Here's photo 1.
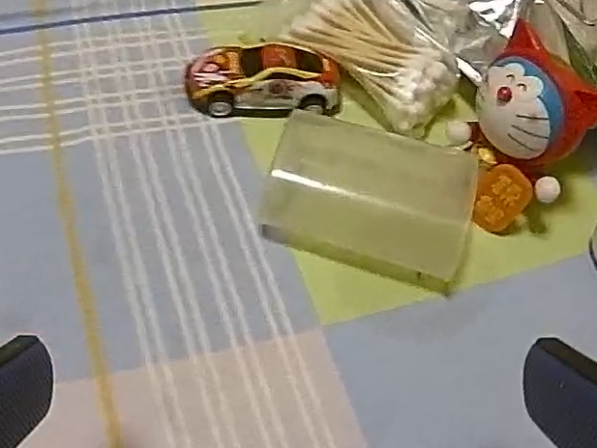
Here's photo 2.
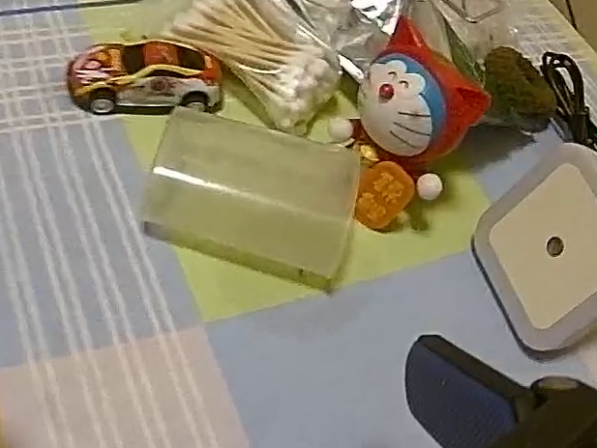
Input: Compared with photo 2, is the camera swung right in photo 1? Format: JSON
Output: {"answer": "no"}
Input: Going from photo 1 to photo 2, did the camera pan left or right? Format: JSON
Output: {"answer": "right"}
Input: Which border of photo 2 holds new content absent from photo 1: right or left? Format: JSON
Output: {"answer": "right"}
